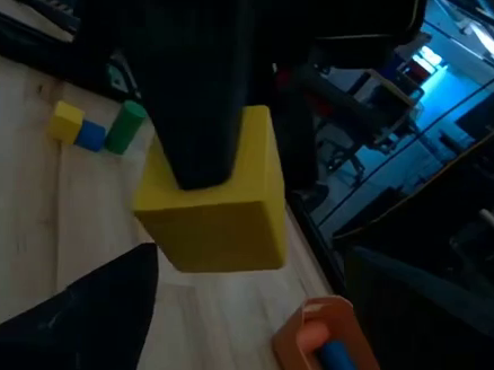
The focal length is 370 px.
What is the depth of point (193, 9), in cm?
8.7
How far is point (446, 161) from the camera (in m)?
3.11
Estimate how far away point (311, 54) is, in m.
0.16
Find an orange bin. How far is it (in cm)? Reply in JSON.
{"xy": [328, 310], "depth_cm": 41.8}
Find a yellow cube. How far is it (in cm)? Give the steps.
Position in the image: (68, 115)
Edge pixels: (58, 138), (72, 106)
Apparent size = sqrt((72 - 58)**2 + (138 - 106)**2) = 35 px
True size ~ 4.0 cm
Depth = focal length * true size / apparent size = 370 * 4.0 / 35 = 42.3 cm
